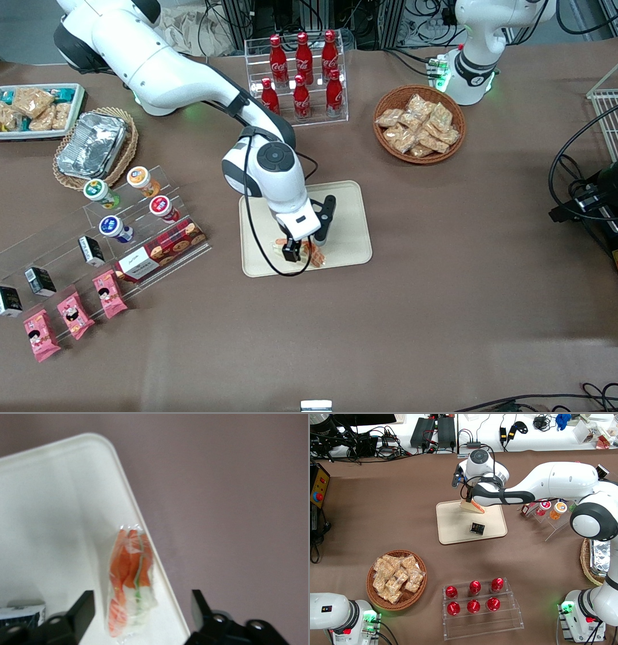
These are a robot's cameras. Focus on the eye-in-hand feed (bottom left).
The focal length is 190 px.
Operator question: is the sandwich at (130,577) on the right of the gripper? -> no
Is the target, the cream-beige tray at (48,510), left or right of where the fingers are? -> left
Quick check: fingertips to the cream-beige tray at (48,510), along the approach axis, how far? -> 10.8 cm
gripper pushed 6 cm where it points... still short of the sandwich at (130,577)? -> no
